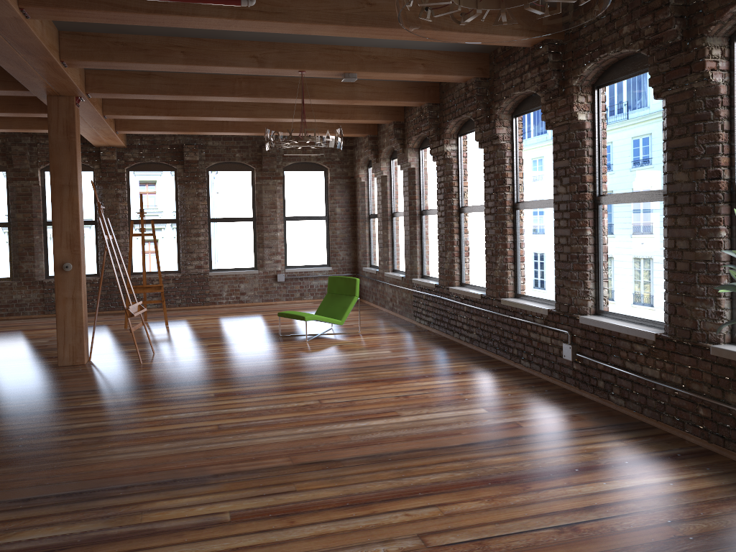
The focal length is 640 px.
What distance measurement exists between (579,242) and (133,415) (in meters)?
4.10

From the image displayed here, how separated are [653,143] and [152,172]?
973 cm

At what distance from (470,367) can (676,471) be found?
2.99m

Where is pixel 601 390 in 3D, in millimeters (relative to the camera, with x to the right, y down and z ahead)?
(1950, 1205, 5324)

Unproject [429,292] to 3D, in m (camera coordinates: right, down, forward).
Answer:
(0.88, 0.65, 9.14)

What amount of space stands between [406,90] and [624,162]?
3.71 m

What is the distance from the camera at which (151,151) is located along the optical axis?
12.0 m

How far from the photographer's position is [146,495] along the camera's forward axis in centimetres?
369

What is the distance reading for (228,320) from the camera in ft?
34.9

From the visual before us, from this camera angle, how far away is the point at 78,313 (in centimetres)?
732

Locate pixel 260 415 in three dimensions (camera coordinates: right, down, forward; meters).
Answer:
(-0.88, 1.38, 5.21)

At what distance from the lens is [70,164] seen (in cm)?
725

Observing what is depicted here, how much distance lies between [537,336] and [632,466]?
2400 mm

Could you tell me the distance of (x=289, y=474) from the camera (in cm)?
395

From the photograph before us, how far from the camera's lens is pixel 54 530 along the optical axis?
3277mm

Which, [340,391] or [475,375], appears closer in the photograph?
[340,391]

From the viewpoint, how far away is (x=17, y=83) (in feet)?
23.3

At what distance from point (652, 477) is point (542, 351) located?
97.5 inches

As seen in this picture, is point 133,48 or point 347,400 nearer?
point 347,400

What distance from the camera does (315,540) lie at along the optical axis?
10.2 ft

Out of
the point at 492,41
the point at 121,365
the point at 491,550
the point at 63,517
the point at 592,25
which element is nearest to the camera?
the point at 492,41

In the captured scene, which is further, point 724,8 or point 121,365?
point 121,365

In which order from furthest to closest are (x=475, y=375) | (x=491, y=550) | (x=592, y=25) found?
(x=475, y=375), (x=592, y=25), (x=491, y=550)
